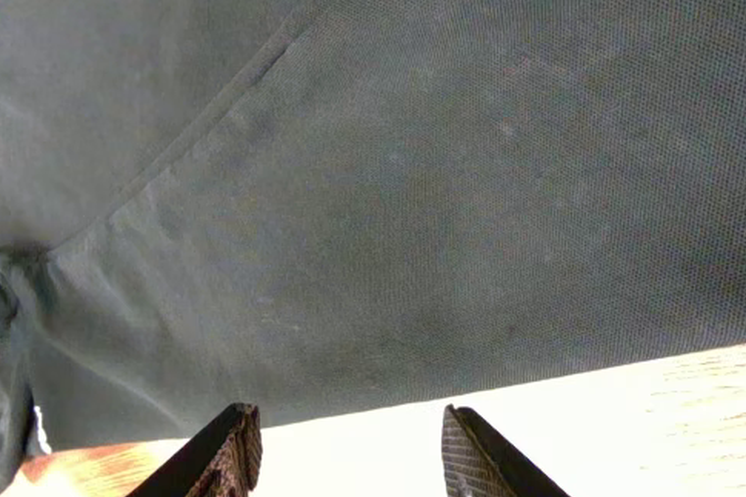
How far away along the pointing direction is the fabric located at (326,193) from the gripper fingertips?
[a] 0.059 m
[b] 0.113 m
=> b
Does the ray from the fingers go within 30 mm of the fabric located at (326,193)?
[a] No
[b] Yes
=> b
